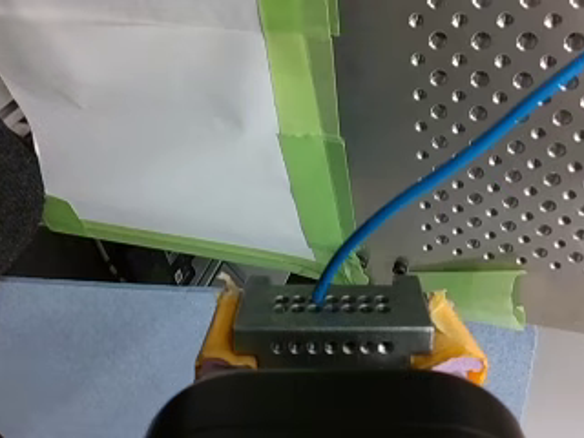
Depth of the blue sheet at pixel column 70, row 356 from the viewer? 56.9 cm
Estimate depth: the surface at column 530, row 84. 26.5 cm
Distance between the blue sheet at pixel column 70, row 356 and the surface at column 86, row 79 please 30.4 cm
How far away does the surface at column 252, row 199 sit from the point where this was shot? 40.7 cm
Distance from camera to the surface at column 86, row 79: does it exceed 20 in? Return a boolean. False
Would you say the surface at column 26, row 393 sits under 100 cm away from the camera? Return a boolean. True
